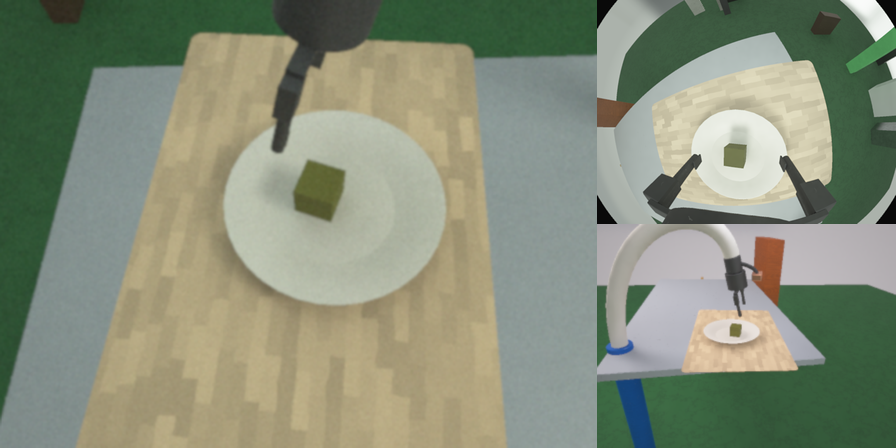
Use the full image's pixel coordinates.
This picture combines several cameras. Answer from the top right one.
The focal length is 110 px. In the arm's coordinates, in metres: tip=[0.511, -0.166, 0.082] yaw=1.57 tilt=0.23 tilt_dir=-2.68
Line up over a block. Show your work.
Block: at (735, 155)
Where the gripper would land: (748, 141)
Error right in the picture ≈ -0.025 m
Error up in the picture ≈ -0.024 m
Picture right, in the arm's axes = (cos(yaw), sin(yaw)) = (cos(1.57), sin(1.57)) = (0.001, 1.000)
Picture up, in the arm's axes = (-sin(yaw), cos(yaw)) = (-1.000, 0.001)
Move = error right × picture right + error up × picture up = -0.025 × (0.001, 1.000) + (-0.024) × (-1.000, 0.001) = (0.024, -0.025) m
Target = tip + move = (0.511, -0.166) + (0.024, -0.025) = (0.535, -0.191) m
Distance to move = √(0.024² + (-0.025)²) = 0.035 m
Lined up to begin with (within 0.02 m)? 0.035 ≥ 0.02, so no
